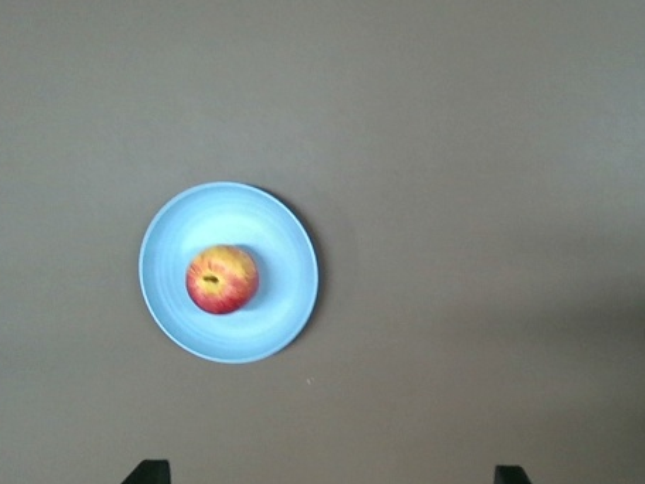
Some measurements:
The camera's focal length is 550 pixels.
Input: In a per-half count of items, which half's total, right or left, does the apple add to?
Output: left
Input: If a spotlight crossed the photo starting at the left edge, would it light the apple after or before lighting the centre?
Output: before
